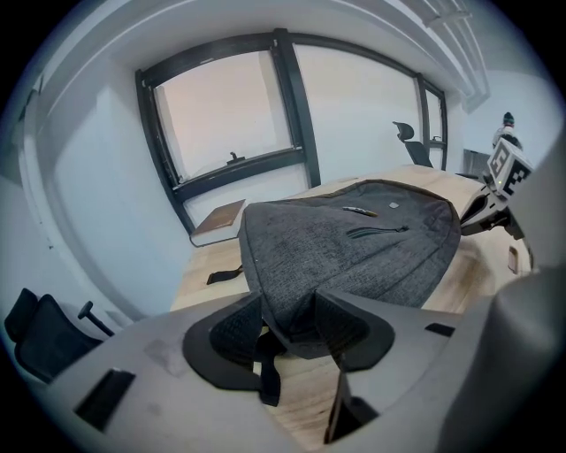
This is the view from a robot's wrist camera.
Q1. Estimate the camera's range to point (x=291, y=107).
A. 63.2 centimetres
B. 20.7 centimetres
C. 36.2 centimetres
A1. A

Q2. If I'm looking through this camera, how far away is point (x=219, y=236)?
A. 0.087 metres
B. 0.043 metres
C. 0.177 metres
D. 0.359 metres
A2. D

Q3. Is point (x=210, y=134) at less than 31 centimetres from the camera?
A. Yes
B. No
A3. B

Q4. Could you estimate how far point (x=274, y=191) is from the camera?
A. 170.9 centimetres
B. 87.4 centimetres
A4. B

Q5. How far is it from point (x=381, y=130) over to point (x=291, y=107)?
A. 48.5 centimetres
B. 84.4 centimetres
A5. B

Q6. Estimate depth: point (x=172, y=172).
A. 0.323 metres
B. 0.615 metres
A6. B

